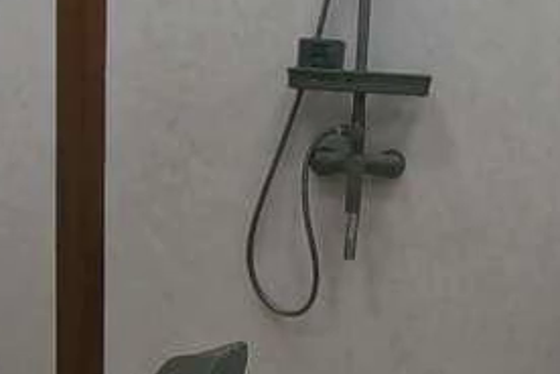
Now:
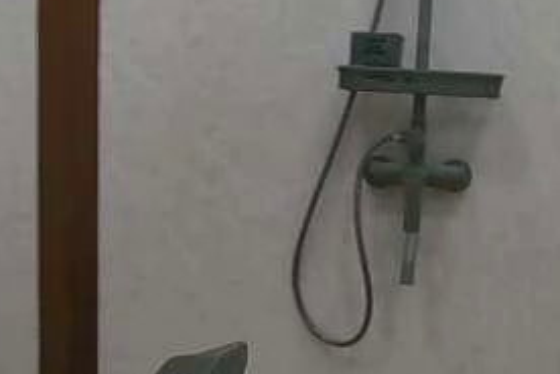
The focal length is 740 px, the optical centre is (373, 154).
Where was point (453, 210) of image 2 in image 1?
[389, 194]
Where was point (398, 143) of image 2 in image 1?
[341, 135]
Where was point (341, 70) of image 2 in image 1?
[290, 71]
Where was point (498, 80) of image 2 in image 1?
[427, 80]
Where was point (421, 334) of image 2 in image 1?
[362, 304]
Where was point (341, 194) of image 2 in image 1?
[290, 180]
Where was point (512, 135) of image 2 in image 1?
[440, 128]
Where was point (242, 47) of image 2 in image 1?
[201, 50]
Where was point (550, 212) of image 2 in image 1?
[474, 195]
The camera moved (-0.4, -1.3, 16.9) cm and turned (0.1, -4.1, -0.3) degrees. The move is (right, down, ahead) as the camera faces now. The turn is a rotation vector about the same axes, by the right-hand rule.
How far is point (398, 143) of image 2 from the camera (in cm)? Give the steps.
Same point in image 1: (341, 135)
Lens distortion: small
With the camera's turn undone = (341, 135) rotated by (-0.1, 4.1, 0.3) degrees = (394, 136)
Parallax in y = 136 - 143 = -7 px, too small to triangulate
Depth by eye ≈ 124.3 cm
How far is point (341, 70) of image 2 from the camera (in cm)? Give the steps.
Same point in image 1: (290, 71)
Lens distortion: small
With the camera's turn undone = (290, 71) rotated by (-0.1, 4.1, 0.3) degrees = (344, 72)
Parallax in x = 344 - 341 = 3 px, too small to triangulate
Depth by eye ≈ 116.4 cm
